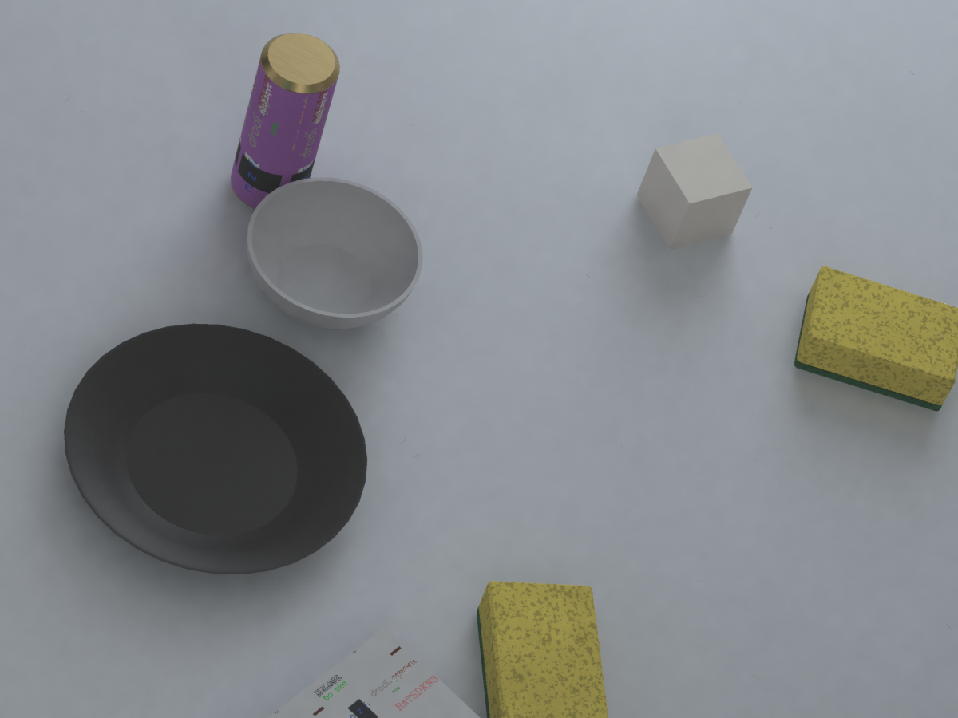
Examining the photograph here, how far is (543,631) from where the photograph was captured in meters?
2.099

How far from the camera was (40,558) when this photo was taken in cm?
209.1

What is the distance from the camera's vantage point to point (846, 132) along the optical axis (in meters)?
2.467

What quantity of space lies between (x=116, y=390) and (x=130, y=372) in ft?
0.055

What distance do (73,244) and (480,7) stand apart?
1.286ft

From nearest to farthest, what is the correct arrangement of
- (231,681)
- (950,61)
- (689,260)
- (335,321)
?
(231,681) < (335,321) < (689,260) < (950,61)

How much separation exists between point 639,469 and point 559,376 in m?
0.088

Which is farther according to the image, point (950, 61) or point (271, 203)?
point (950, 61)

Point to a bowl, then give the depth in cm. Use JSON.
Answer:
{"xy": [333, 252], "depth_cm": 228.6}

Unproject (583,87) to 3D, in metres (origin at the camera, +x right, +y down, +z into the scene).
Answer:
(0.076, -0.198, 2.436)

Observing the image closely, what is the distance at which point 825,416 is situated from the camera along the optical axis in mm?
2299

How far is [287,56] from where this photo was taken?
2208 mm

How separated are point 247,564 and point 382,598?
0.092 metres

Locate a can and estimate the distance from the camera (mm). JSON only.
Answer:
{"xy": [284, 116], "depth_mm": 2216}

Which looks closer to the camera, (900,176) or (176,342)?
(176,342)

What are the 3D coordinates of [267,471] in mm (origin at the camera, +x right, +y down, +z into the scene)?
(-137, 72, 2164)

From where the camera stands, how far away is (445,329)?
2.273 meters

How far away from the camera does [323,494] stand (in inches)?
84.77

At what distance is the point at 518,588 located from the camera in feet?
6.936
